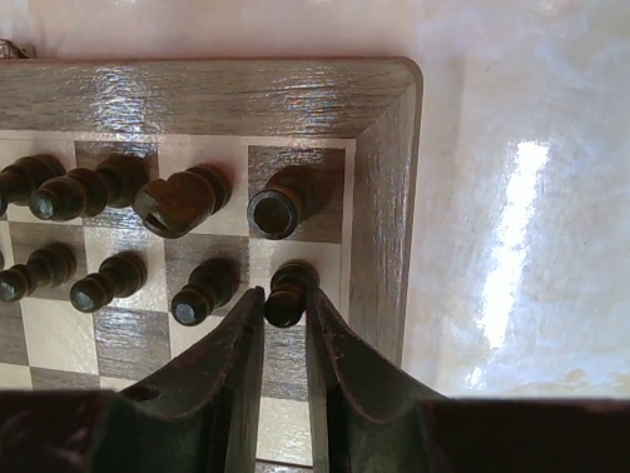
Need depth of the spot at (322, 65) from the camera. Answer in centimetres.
~14.4 cm
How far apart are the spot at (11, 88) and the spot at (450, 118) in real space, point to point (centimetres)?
~14.8 cm
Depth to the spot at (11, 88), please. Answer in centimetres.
~16.1 cm
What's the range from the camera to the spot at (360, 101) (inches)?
~5.7 in
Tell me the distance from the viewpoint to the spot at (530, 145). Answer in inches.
~6.5 in
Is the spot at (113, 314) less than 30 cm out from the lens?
yes
